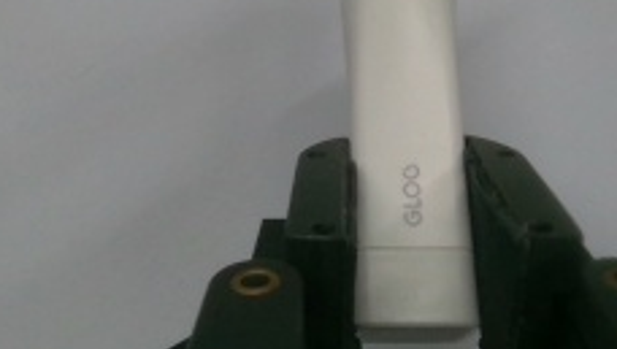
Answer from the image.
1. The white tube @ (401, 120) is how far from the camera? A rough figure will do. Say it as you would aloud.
eighty-six millimetres
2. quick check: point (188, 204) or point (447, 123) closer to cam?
point (447, 123)
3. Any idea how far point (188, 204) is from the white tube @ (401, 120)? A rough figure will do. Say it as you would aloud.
eighty-four millimetres
